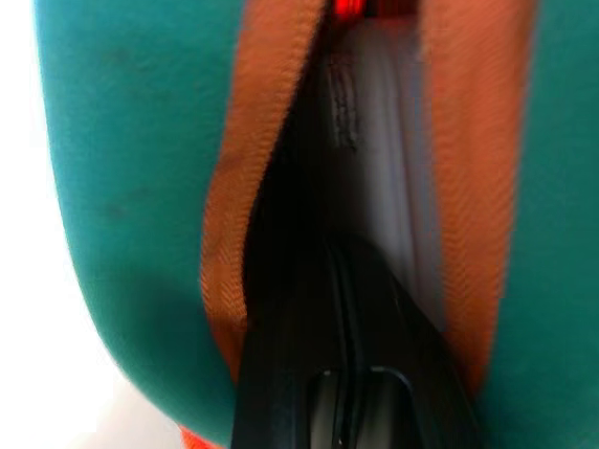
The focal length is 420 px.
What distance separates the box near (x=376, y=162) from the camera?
3 in from the camera.
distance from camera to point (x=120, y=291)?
Depth: 3 in.
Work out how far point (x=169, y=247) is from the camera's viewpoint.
Roughly 3 in.
